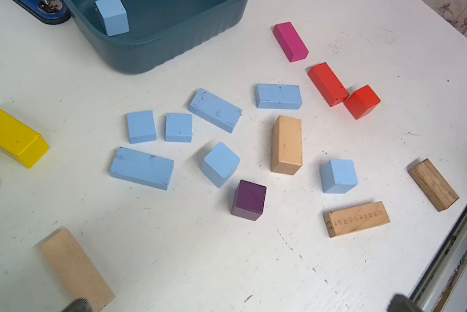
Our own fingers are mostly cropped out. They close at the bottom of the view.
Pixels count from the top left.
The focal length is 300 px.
TCP to the purple cube along tool axis ... 18.9 centimeters.
the tan bar depth along approach from the jaw tips ... 12.1 centimeters.
the tan bar left/right of gripper ... Left.
the purple cube left-right offset relative to the gripper ... Right by 0.8 centimeters.
